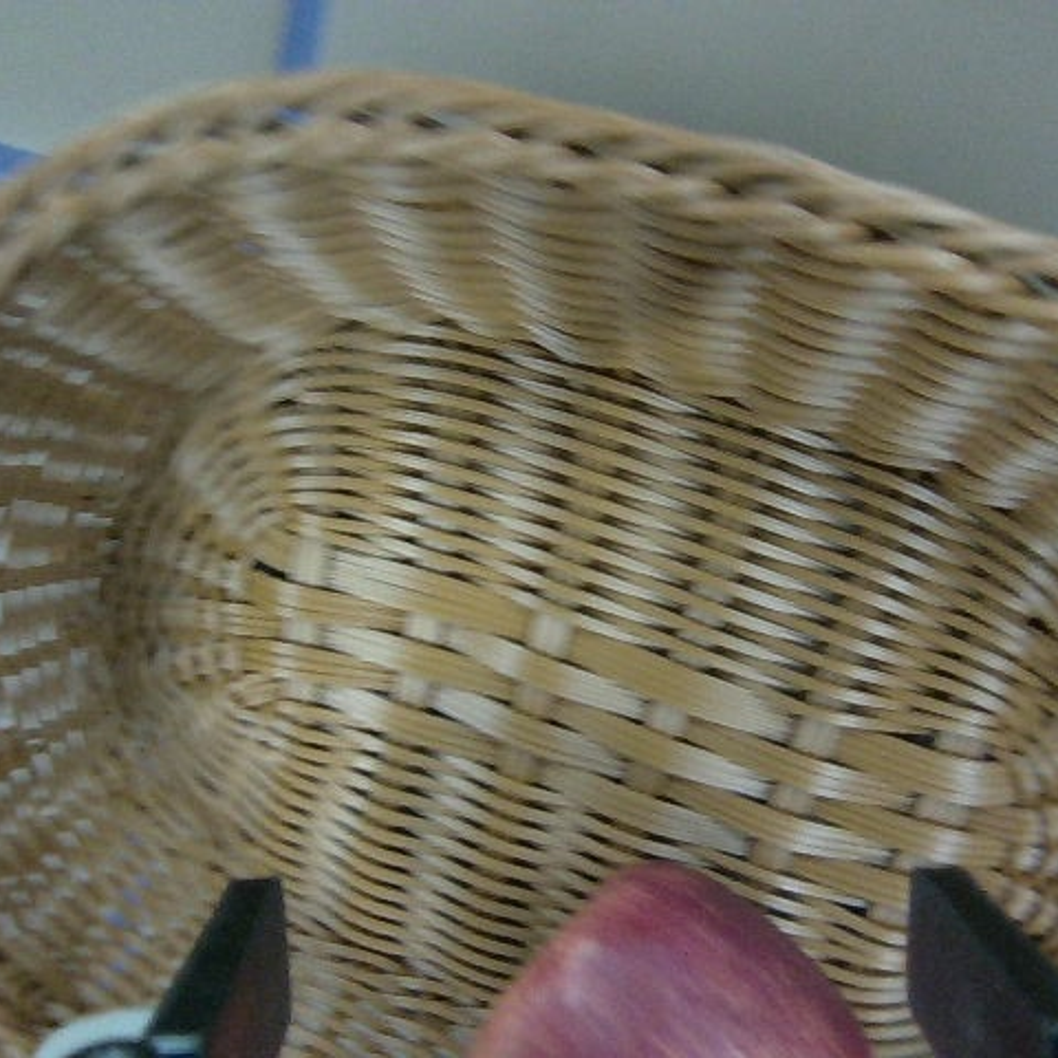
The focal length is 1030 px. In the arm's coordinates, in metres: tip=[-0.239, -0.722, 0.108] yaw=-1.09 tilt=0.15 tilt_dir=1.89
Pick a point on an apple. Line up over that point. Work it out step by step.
Apple: at (668, 979)
Where the gripper would land: (619, 734)
Error right in the picture ≈ 0.011 m
Error up in the picture ≈ -0.036 m
Picture right, in the arm's axes = (cos(yaw), sin(yaw)) = (cos(-1.09), sin(-1.09)) = (0.462, -0.887)
Picture up, in the arm's axes = (-sin(yaw), cos(yaw)) = (0.887, 0.462)
Move = error right · picture right + error up · picture up = 0.011 · (0.462, -0.887) + (-0.036) · (0.887, 0.462) = (-0.027, -0.026) m
New position = tip + move = (-0.239, -0.722) + (-0.027, -0.026) = (-0.266, -0.748) m
Distance to move = √((-0.027)² + (-0.026)²) = 0.037 m
Already lined up (within 0.02 m)? 0.037 ≥ 0.02, so no
